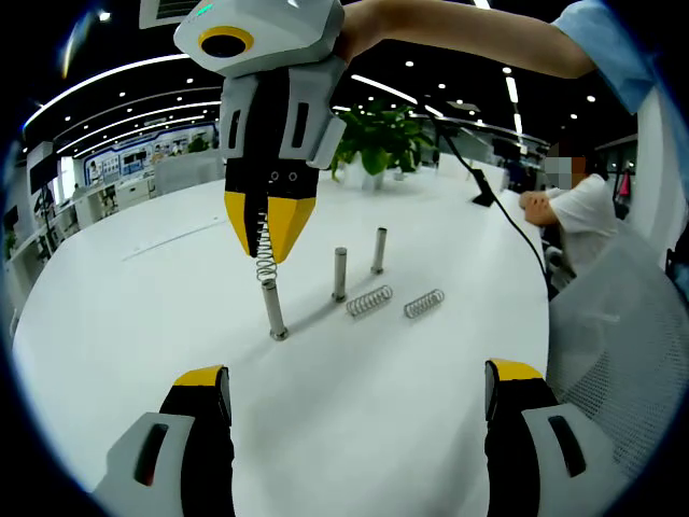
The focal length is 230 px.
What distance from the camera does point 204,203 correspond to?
0.552m

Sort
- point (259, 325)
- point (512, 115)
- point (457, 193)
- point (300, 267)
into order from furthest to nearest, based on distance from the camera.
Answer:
point (512, 115) → point (457, 193) → point (300, 267) → point (259, 325)

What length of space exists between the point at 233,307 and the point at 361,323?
0.450ft

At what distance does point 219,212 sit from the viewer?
475mm

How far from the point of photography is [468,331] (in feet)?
0.693

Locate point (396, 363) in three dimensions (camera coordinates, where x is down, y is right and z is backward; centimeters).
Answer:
(8.5, 3.5, -17.7)

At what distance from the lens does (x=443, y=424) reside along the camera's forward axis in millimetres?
126

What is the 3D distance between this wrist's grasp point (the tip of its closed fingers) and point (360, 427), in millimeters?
54

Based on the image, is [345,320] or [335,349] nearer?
[335,349]

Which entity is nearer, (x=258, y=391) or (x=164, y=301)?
(x=258, y=391)

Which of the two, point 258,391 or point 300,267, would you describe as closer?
point 258,391

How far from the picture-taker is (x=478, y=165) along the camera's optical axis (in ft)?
3.976

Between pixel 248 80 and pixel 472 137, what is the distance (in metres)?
6.094

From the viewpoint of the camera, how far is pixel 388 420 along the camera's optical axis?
132 millimetres

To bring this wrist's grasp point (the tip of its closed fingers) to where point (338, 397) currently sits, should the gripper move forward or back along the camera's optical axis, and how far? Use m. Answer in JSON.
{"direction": "forward", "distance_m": 0.031}

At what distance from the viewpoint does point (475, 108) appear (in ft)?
13.881

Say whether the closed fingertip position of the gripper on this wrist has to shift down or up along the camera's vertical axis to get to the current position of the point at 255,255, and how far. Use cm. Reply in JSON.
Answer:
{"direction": "up", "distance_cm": 6.3}

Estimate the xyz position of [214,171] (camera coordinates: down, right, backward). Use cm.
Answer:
(-53.6, -82.5, -109.6)

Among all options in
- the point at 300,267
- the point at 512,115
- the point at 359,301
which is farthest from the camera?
the point at 512,115

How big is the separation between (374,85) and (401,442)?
20.400ft

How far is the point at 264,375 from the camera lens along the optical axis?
156 mm

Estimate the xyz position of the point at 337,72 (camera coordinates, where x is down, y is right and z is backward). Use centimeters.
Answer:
(-10.3, -0.9, -9.2)

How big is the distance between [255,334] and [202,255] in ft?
0.654

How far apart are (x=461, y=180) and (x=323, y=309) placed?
1.415m

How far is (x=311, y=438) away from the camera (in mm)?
116

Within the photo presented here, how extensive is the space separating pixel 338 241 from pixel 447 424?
0.998 ft

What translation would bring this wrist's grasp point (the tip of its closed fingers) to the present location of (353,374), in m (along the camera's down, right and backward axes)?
(0.030, -0.004, -0.051)
